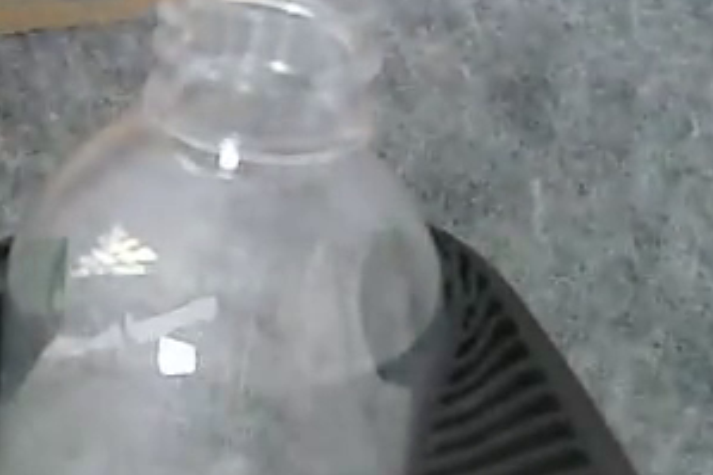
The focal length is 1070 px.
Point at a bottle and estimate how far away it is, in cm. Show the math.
Pixel: (220, 321)
Edges: (7, 295), (435, 327)
Span in the image = sqrt((435 - 7)^2 + (327 - 295)^2) = 429 px
Actual span ≈ 4.5 cm
Distance from the camera = focal length * actual span / span in the image = 1070 * 4.5 / 429 = 11.2 cm
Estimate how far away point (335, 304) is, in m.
0.108
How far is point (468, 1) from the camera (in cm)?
21.9
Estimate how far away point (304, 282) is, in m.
0.108
